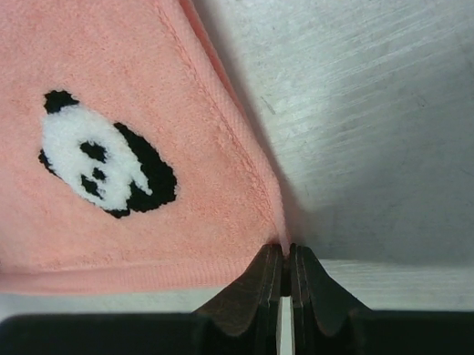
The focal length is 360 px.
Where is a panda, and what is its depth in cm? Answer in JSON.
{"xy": [108, 164], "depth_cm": 14.0}
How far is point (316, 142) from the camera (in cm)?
11.9
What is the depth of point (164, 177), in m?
0.136
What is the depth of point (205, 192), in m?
0.135
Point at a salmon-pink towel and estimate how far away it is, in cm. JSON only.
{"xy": [139, 184], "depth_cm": 14.2}
